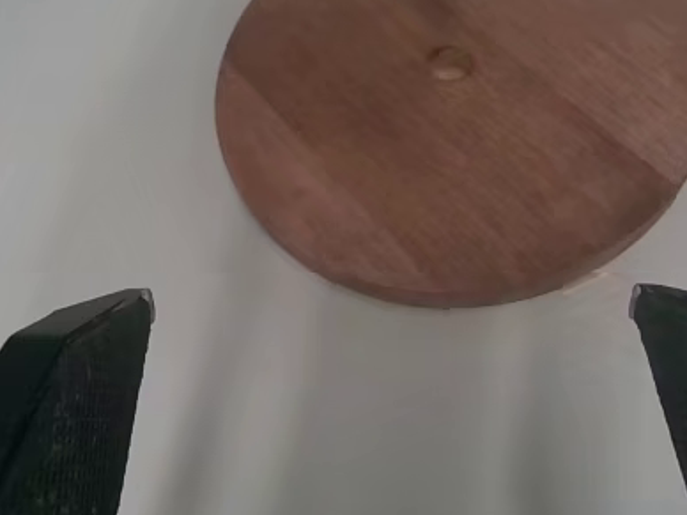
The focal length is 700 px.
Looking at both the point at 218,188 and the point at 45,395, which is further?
the point at 218,188

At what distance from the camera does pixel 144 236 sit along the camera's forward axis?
0.207 metres

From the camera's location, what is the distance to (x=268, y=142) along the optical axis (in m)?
0.201

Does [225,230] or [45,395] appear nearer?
[45,395]

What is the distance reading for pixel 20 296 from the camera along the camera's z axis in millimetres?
206

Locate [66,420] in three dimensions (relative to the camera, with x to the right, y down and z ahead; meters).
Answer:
(-0.029, 0.017, 0.072)

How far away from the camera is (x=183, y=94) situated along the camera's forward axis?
0.227m

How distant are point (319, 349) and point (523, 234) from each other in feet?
0.197

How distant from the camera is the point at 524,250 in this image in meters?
0.174

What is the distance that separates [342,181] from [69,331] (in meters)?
0.122

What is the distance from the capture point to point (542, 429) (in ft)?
0.550

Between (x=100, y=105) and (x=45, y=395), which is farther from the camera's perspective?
(x=100, y=105)

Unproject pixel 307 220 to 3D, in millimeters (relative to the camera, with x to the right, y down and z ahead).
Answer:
(-10, -10, 188)

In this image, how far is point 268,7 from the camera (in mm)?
223

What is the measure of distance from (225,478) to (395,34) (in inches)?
5.32

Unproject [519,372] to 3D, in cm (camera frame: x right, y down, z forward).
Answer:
(4.3, 2.9, 17.4)

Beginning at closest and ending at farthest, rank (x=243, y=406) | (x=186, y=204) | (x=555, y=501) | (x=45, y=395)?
1. (x=45, y=395)
2. (x=555, y=501)
3. (x=243, y=406)
4. (x=186, y=204)

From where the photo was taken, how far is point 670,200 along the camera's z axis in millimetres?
175

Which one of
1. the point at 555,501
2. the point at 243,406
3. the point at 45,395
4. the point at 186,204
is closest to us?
the point at 45,395

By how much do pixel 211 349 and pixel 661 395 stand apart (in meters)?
0.122

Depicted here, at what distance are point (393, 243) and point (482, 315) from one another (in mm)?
29

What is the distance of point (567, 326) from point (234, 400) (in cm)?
8.7

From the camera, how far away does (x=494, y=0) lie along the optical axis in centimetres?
20.8
